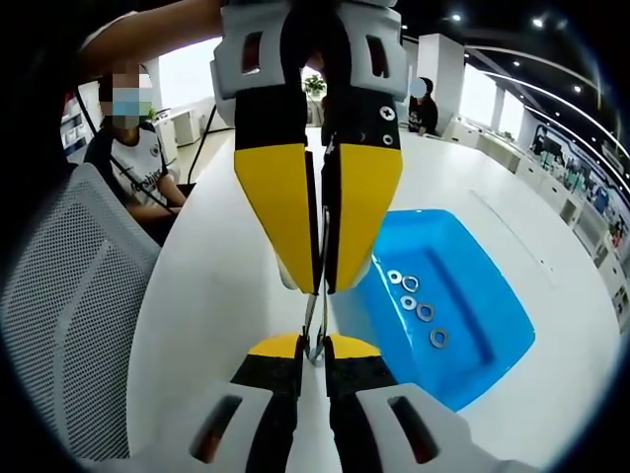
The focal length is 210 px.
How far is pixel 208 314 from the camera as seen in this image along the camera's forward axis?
0.515ft

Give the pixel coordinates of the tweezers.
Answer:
(311, 306)

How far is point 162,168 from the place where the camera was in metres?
0.63

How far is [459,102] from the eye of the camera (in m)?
2.85

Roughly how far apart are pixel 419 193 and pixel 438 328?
0.828 feet

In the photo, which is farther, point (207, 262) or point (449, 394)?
point (207, 262)

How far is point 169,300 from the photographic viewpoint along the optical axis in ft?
0.53

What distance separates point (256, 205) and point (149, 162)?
0.82m

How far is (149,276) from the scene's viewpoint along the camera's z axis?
19.4 cm

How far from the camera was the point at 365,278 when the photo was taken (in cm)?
16.5

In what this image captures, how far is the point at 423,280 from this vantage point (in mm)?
186

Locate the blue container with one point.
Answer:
(498, 320)

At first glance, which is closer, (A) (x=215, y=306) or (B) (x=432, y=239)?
(A) (x=215, y=306)

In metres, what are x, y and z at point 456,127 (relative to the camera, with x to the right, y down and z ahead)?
(2.237, -1.745, 2.422)

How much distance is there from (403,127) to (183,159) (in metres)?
3.08

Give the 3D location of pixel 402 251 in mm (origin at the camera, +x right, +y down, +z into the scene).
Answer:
(94, 16, 211)

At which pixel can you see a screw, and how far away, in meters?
(387, 113), 0.057 meters

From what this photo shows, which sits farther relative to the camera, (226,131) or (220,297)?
(226,131)

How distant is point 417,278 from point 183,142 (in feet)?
14.26

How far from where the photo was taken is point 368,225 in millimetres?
62
